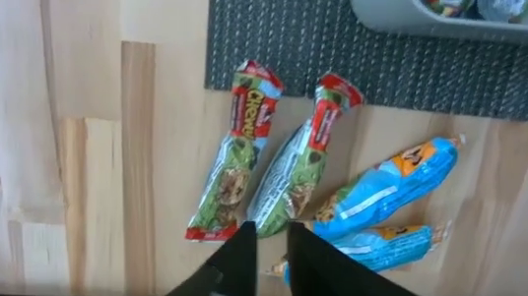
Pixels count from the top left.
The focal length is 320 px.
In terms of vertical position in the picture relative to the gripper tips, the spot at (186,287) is further down.
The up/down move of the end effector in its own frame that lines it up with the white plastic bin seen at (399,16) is 7.8 centimetres up.
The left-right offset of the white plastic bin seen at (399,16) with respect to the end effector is 6.5 centimetres to the right.
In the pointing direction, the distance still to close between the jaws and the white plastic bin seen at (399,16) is 7.4 centimetres.
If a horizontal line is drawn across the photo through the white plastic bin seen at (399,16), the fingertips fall below it.
